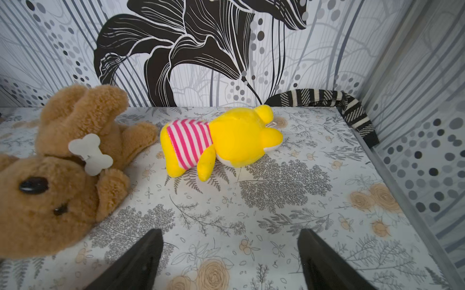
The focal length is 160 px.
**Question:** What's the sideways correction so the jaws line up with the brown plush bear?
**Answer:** 7.7 inches to the left

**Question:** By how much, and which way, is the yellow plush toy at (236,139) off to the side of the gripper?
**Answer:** 0.3 inches to the right

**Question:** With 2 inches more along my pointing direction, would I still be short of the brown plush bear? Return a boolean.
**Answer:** true

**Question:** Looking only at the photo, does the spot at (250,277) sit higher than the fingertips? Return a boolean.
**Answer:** false

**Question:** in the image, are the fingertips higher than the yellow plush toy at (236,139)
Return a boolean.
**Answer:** false

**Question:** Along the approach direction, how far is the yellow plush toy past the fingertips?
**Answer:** about 6.5 inches

